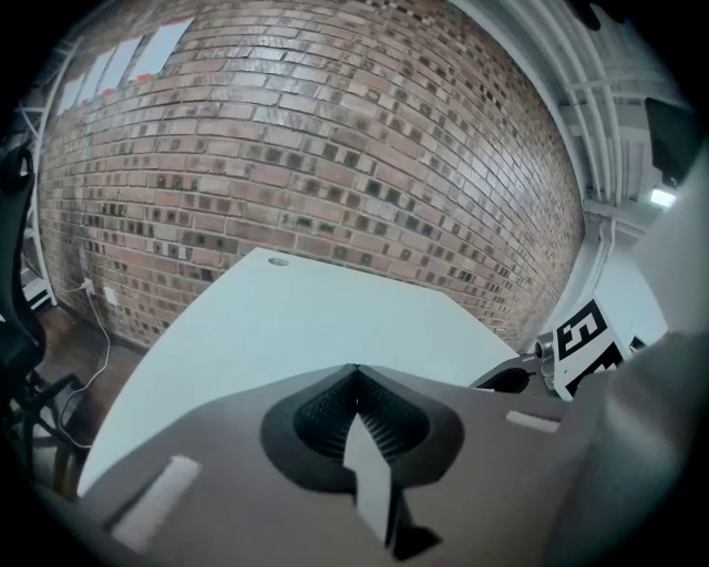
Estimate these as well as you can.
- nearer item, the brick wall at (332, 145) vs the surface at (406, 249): The brick wall at (332, 145)
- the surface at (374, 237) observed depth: 22.7 inches
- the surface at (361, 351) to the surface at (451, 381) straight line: 6.1 inches
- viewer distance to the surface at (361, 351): 9.2 inches
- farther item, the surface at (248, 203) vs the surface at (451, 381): The surface at (248, 203)
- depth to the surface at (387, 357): 9.4 inches
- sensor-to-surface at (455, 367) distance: 10.1 inches
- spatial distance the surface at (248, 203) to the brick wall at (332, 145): 12.2 inches
